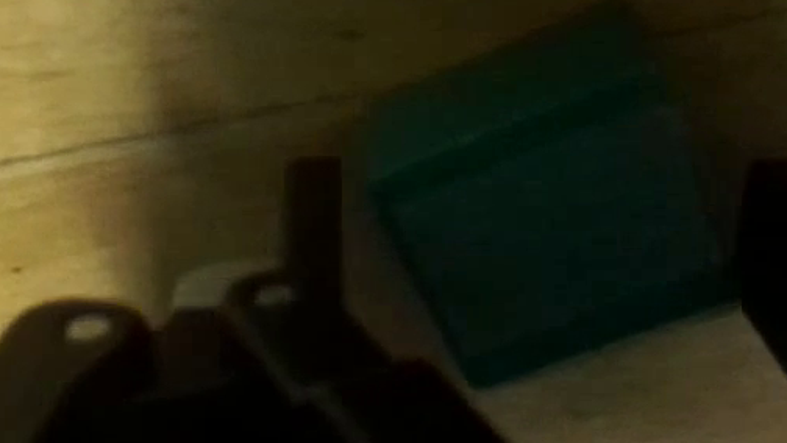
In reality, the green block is 1.5 inches wide.
